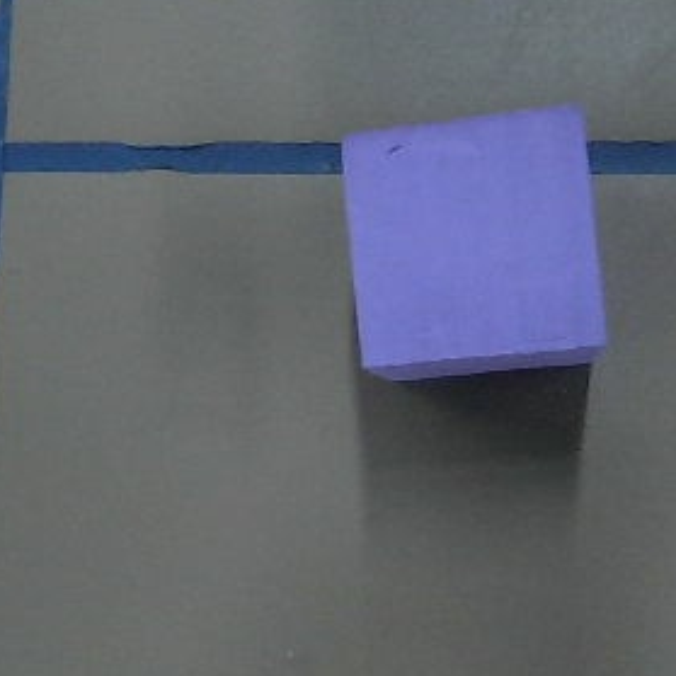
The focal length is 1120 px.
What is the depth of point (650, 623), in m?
0.322
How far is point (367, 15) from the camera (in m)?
0.346
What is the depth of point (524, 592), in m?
0.329
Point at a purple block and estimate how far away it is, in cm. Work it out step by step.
Position in the image: (471, 212)
Edges: (351, 257), (595, 233)
Span in pixels = √((595 − 351)² + (257 − 233)²) = 245 px
True span ≈ 6.0 cm
Distance = focal length × true span / span in pixels = 1120 × 6.0 / 245 = 27.4 cm
